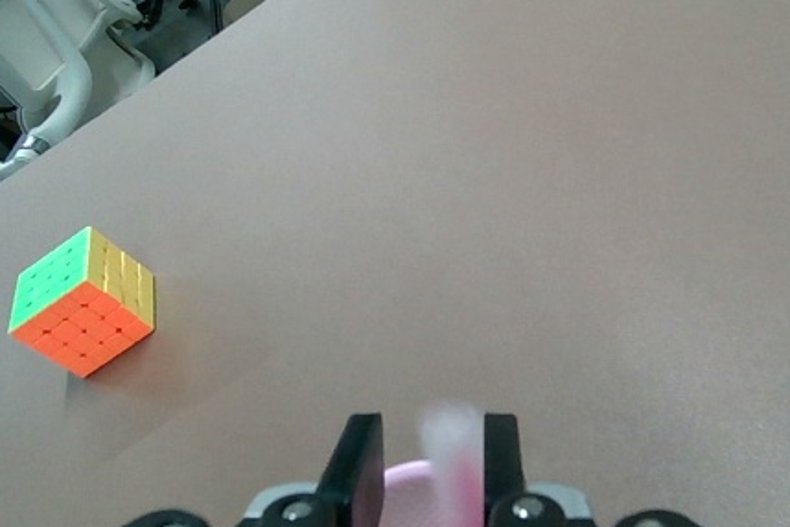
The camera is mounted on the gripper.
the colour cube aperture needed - 8 cm
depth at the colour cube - 44 cm
